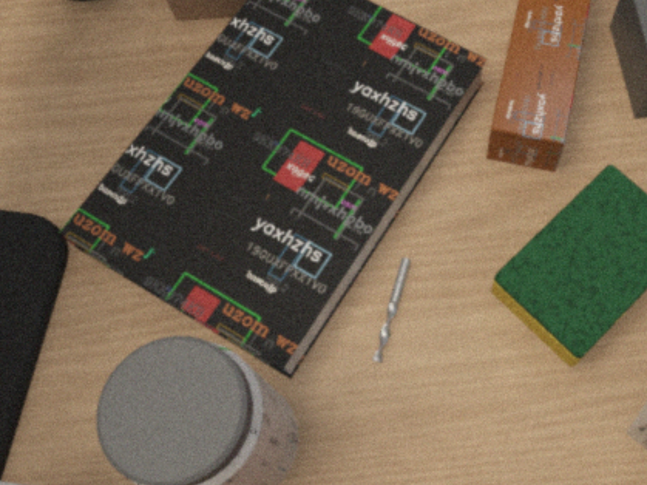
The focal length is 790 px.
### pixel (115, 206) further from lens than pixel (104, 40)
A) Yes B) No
B

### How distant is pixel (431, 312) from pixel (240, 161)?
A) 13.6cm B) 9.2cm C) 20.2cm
A

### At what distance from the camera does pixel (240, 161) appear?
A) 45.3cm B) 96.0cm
A

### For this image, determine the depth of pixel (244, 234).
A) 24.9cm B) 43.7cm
B

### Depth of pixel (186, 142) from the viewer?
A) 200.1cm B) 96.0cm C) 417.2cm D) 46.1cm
D

